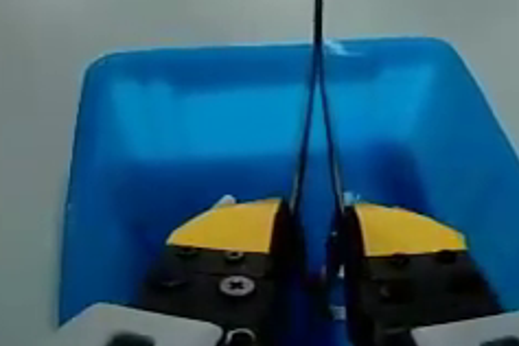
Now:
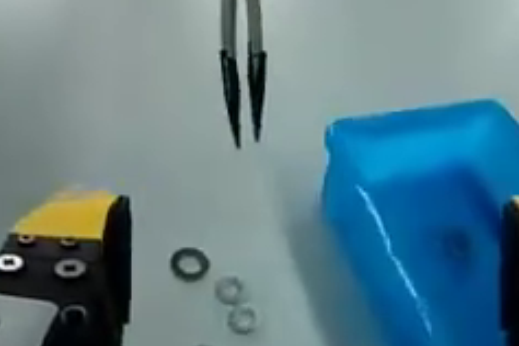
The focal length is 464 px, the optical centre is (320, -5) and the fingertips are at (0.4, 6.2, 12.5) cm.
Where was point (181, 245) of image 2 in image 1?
out of view
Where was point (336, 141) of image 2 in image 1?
[94, 84]
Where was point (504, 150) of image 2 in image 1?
[446, 113]
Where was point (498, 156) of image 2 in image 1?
[435, 122]
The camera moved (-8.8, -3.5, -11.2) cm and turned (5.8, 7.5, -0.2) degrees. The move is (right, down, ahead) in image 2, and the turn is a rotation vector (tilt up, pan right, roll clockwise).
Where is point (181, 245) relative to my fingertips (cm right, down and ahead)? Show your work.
Match in image 1: out of view, so can't triangulate
Depth ≈ 20.2 cm
Right of the camera ≈ -7.0 cm
Down from the camera ≈ 12.6 cm
From the fingertips = (right, down, depth) − fingertips = (-7.0, 12.6, 20.2) − (0.4, 6.2, 12.5) = (-7.4, 6.4, 7.7) cm
Between the fingers? no
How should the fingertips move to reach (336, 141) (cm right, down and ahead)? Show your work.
Match in image 1: (94, 84)
Lens distortion: noticeable, but triangulation still works here
Without the rotation = (94, 84) rotated by (-5.8, -7.5, 0.2) degrees = (5, 142)
Disparity in x = 5 − 336 = -331 px
Pixels from centre = 5 − 320 = -315 px
Depth = (focal length × move right − pixels from centre × move ahead) / disparity = (464 × (-8.8) − (-315) × (-11.2)) / (-331) = (-4083.2 − 3528) / (-331) = -7611.2 / (-331) = 23.0 cm
Right of the camera ≈ 0.8 cm
Down from the camera ≈ 7.5 cm
From the fingertips = (right, down, depth) − fingertips = (0.8, 7.5, 23.0) − (0.4, 6.2, 12.5) = (0.4, 1.3, 10.5) cm
Between the fingers? no
